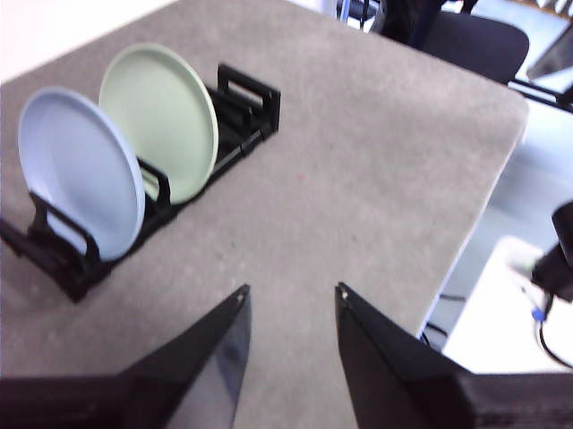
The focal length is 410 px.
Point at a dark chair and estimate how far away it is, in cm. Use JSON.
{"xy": [465, 40], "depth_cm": 145.5}
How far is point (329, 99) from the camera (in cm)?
74.2
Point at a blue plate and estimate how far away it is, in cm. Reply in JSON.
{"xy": [82, 172], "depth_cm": 47.7}
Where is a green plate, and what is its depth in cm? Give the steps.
Position in the image: (160, 120)
Edge pixels: (121, 53), (209, 173)
Size in the image = √((209 - 121)² + (173 - 53)²) = 149 px
Actual size ≈ 18.4 cm
Distance = focal length × actual size / size in the image = 410 × 18.4 / 149 = 50.6 cm
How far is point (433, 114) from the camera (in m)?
0.737
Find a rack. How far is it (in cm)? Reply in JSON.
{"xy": [235, 116], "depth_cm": 63.7}
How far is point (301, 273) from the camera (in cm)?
51.6
